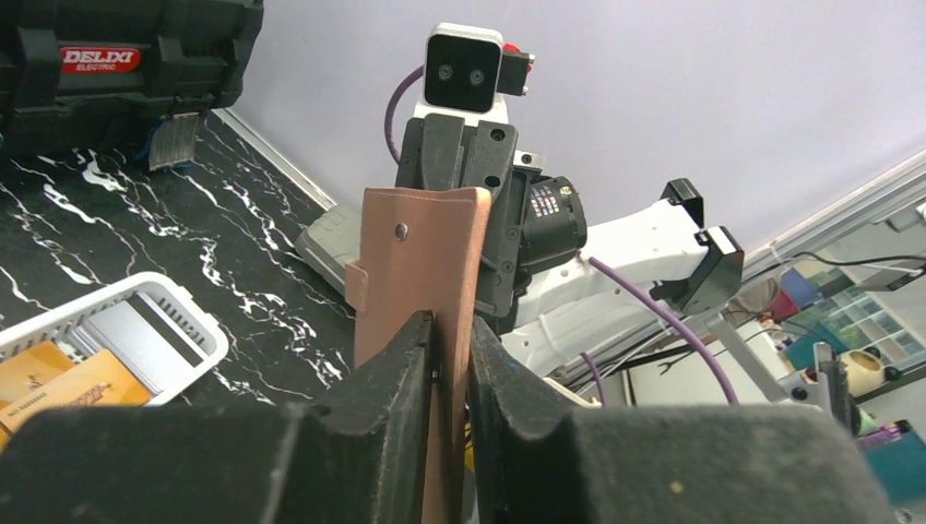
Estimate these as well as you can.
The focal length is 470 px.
If the photo were mistakenly rotated 180 degrees and then flipped top-to-bottom, which side of centre would the orange card at (51, 371) be on, right or left?
=> Right.
If this image were displayed mirrored, would the orange card at (51, 371) show up on the right or left half?
=> Right.
